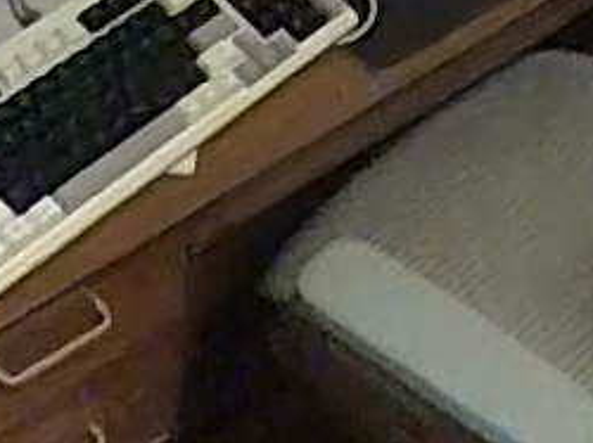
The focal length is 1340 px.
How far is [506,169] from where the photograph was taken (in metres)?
1.374

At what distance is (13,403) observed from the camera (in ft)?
3.575

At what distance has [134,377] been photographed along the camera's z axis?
1146 mm

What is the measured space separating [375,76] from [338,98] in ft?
0.120

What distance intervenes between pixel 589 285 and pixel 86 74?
2.167ft

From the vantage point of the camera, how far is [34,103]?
93.3 centimetres

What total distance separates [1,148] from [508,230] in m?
0.638

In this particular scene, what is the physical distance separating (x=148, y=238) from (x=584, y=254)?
1.968ft

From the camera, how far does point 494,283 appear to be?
139.5cm

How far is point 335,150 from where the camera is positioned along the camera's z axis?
3.578 ft

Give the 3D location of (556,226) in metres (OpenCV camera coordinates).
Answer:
(0.265, 0.005, 1.391)

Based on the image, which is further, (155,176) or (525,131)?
(525,131)

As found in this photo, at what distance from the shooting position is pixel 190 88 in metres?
0.970

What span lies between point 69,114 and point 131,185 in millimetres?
67

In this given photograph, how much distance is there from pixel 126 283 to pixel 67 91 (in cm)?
17.1

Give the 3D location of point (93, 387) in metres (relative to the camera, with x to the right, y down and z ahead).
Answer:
(-0.171, 0.140, 1.119)

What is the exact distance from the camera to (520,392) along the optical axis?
1092mm

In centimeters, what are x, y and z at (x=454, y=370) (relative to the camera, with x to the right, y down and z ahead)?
(12.7, 12.1, 108.9)

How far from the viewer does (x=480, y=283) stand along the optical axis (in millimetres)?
1394
